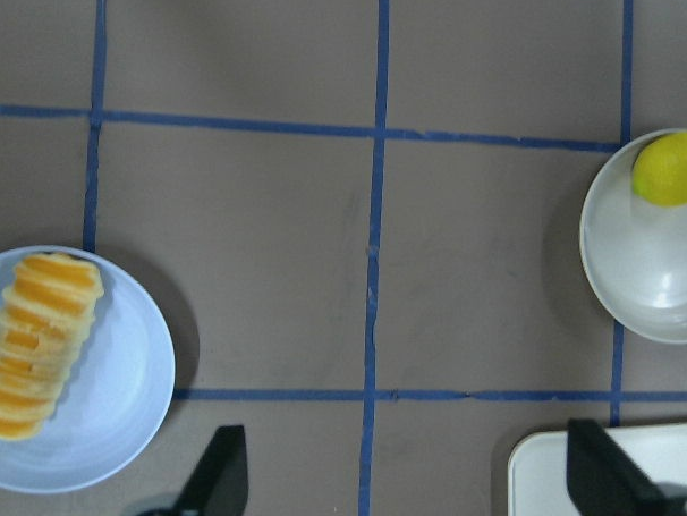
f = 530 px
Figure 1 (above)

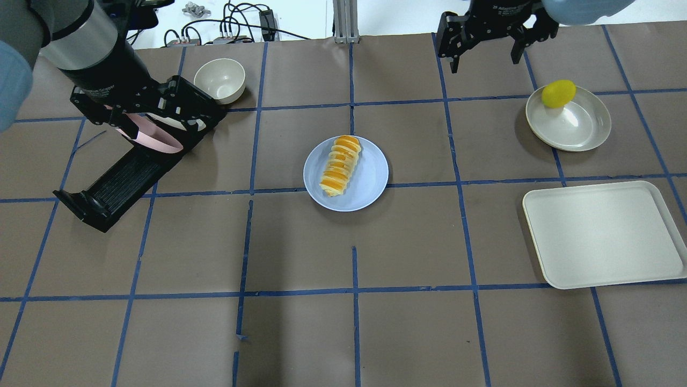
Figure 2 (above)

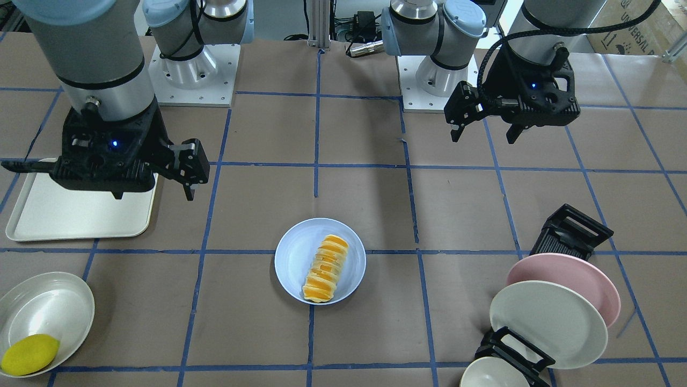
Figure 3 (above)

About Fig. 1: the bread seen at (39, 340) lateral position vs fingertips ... 0.265 m to the left
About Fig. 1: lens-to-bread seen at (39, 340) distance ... 0.408 m
